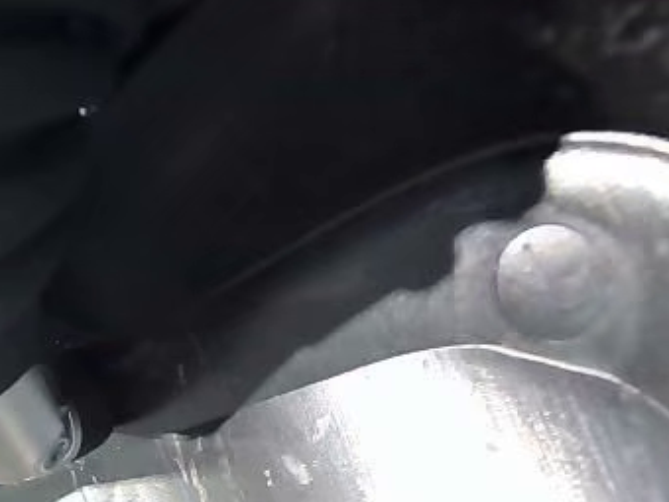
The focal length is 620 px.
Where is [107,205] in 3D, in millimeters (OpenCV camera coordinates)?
(-34, -7, 91)

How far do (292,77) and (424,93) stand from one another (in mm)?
18

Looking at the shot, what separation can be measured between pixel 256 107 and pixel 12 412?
0.05 m

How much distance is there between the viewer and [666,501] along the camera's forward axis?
8.0cm

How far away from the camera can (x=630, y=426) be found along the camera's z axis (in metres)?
0.08

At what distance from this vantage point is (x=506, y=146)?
0.10m

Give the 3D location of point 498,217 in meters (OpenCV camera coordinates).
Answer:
(0.022, -0.004, 0.094)

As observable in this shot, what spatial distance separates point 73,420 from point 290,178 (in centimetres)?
5.0

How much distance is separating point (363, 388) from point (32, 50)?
63mm

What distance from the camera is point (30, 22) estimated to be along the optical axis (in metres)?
0.06

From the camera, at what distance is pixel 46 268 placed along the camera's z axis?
0.07m

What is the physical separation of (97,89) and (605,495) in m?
0.08

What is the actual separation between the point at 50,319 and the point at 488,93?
70 mm

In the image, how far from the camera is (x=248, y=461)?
100mm

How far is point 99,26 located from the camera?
2.60 inches

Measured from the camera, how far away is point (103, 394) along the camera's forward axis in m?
0.10

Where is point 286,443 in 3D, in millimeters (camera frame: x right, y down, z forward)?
(-7, 31, 98)

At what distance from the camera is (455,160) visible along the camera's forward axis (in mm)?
97
